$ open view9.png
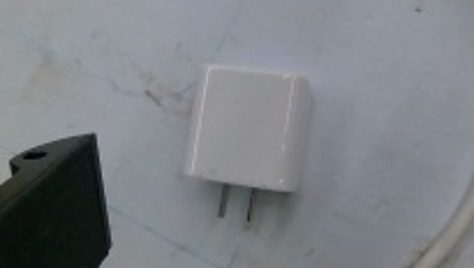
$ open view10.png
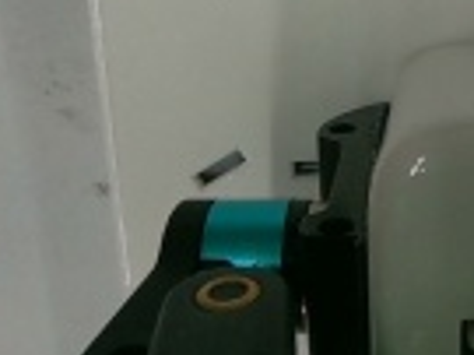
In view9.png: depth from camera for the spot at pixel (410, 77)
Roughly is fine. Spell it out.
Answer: twenty-one centimetres
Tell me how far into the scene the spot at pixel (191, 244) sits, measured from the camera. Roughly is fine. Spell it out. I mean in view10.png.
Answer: nine centimetres
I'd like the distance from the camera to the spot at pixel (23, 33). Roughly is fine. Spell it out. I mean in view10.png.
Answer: fourteen centimetres
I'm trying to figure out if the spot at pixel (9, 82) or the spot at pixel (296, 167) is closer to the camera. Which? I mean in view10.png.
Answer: the spot at pixel (296, 167)
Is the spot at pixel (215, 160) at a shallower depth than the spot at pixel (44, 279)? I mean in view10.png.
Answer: yes
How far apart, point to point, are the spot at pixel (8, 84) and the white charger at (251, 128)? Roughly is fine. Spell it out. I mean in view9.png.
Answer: thirteen centimetres
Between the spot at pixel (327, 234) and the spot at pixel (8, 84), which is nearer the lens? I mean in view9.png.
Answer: the spot at pixel (327, 234)
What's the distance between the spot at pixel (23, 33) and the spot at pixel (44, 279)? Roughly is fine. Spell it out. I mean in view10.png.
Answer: five centimetres
